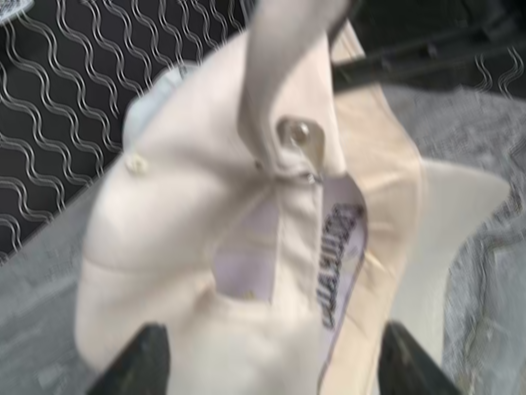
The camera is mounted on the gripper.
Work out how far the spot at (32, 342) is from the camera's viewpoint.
50.6 cm

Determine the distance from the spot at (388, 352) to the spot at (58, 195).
66.8 cm

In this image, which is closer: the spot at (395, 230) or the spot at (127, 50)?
the spot at (395, 230)

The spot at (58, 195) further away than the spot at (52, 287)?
yep

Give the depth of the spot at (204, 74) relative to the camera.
12.9 cm

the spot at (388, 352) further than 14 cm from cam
nope

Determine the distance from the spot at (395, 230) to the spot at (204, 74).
10.9 cm

